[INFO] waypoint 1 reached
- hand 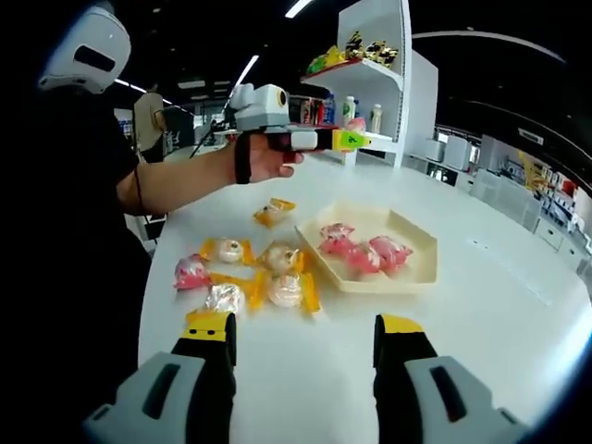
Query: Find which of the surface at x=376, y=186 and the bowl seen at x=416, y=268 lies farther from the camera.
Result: surface at x=376, y=186
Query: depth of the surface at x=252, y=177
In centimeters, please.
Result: 28.6
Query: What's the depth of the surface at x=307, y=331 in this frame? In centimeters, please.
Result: 15.8
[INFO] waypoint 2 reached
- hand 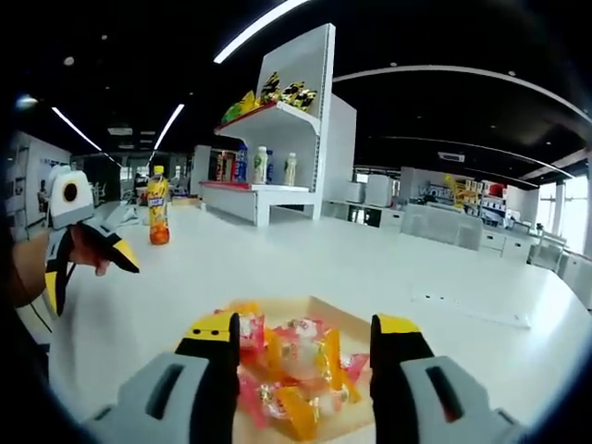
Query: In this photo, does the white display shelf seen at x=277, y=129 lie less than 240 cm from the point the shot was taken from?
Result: yes
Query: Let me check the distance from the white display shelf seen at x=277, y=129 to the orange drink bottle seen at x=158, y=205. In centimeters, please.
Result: 77.9
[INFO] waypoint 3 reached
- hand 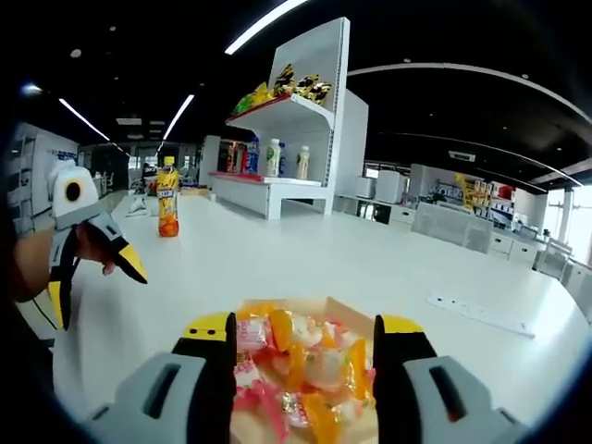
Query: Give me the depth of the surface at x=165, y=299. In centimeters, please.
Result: 21.8
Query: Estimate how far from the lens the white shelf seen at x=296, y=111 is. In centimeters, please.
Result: 79.5
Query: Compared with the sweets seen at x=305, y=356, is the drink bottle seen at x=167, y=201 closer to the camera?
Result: no
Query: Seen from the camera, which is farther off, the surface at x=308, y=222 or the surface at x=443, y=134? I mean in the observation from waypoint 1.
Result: surface at x=443, y=134
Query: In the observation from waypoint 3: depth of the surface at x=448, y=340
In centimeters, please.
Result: 18.5
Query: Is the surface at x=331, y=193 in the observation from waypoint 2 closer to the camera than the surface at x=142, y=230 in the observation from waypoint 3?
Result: no
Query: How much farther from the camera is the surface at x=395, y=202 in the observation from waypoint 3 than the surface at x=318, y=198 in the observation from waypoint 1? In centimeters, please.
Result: 170.4
